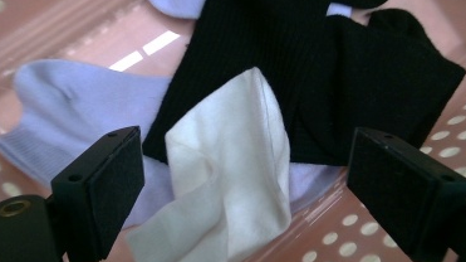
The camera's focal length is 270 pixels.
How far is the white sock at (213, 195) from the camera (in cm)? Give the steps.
Physical size: about 7.0 cm
Edge pixels: (166, 147), (263, 246)
Size in the image = sqrt((263 - 166)^2 + (246 - 147)^2) = 139 px
Distance = focal length * physical size / size in the image = 270 * 7.0 / 139 = 13.6 cm
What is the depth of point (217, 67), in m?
0.15
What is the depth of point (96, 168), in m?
0.07
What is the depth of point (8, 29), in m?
0.14
